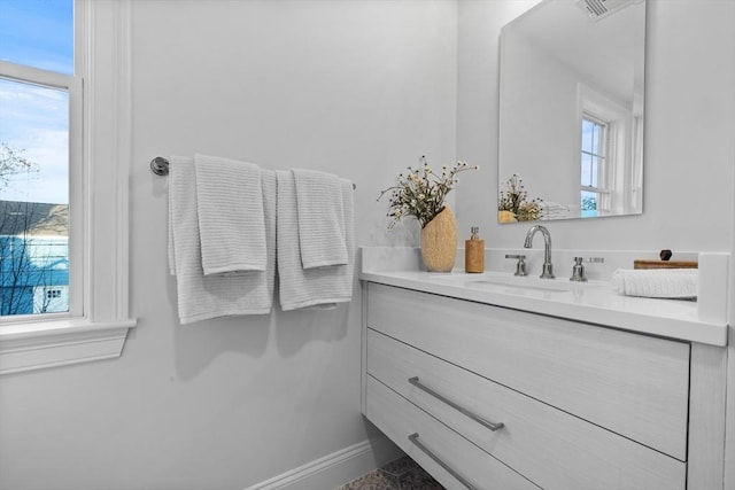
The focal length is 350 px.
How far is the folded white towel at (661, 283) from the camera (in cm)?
81.8
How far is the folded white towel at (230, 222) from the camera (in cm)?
103.8
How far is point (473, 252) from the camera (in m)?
1.482
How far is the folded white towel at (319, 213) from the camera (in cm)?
120.7
